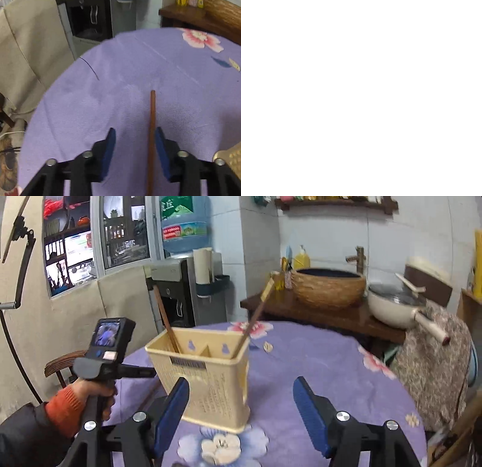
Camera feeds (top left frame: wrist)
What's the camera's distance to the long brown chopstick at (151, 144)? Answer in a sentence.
The range from the camera to the long brown chopstick at (151, 144) is 14.7 centimeters.

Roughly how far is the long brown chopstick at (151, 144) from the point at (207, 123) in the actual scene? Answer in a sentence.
Going straight from the long brown chopstick at (151, 144) to the point at (207, 123) covers 9.0 centimeters.

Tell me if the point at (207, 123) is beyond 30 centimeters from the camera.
no

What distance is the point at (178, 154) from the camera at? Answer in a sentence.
In this image, the depth of the point at (178, 154) is roughly 7.2 centimeters.

